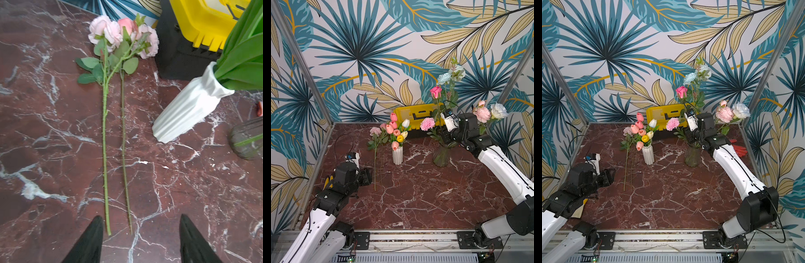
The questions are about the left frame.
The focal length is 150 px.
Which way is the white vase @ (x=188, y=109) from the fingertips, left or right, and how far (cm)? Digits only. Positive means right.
+8.1
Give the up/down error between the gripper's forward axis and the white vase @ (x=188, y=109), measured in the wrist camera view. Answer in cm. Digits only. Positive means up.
+0.8
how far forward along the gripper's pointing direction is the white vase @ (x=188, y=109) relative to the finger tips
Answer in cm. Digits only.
18.0
